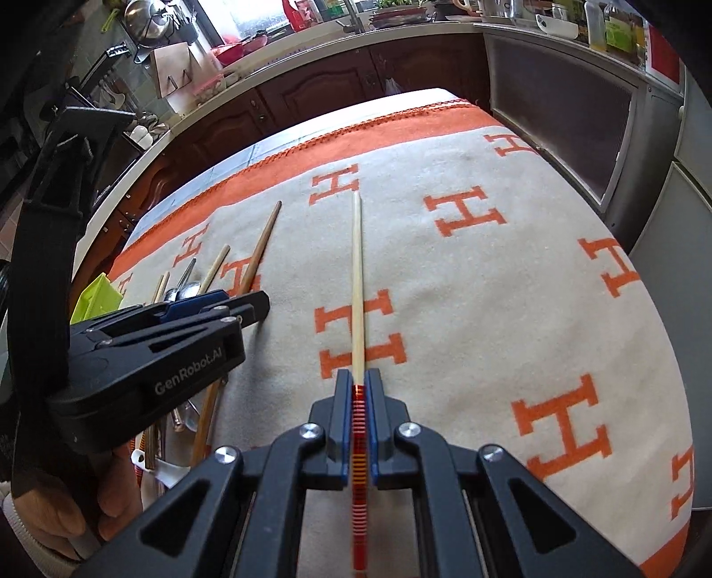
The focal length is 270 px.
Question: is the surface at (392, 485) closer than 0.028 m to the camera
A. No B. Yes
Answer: A. No

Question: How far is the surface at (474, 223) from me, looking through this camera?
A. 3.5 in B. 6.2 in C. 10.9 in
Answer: B. 6.2 in

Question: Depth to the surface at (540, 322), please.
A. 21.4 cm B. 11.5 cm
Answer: B. 11.5 cm

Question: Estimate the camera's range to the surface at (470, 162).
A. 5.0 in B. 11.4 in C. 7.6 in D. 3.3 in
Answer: C. 7.6 in

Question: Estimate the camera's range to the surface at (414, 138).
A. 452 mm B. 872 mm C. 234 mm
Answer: C. 234 mm

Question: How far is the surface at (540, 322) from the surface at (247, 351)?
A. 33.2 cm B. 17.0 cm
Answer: B. 17.0 cm

